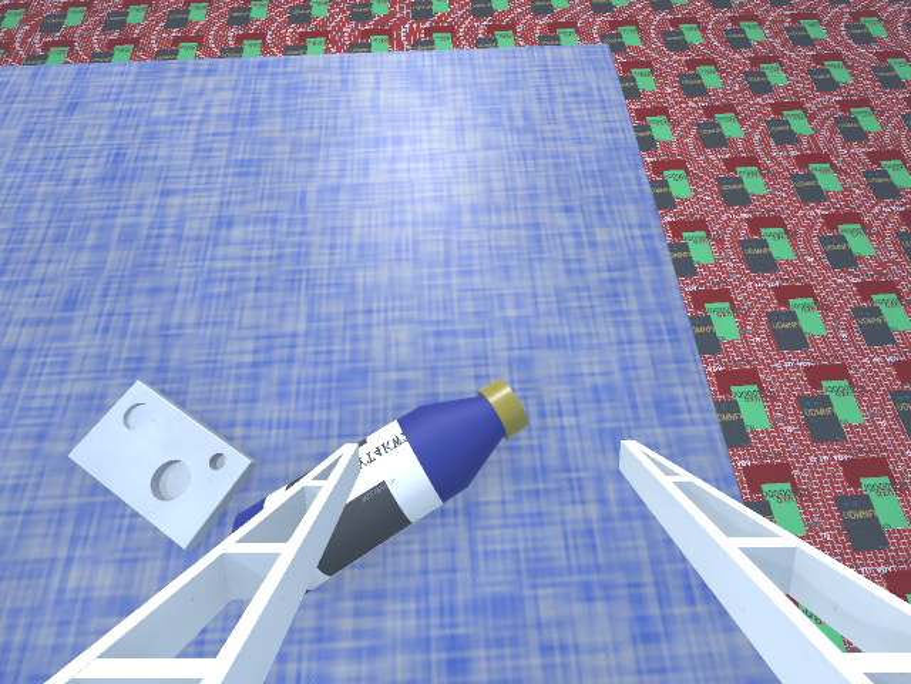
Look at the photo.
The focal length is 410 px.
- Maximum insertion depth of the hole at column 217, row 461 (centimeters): 0.8
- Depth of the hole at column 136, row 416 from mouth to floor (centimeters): 0.4
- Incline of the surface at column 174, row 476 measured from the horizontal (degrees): 0
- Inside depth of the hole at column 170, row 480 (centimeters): 0.7
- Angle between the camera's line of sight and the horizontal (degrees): 69
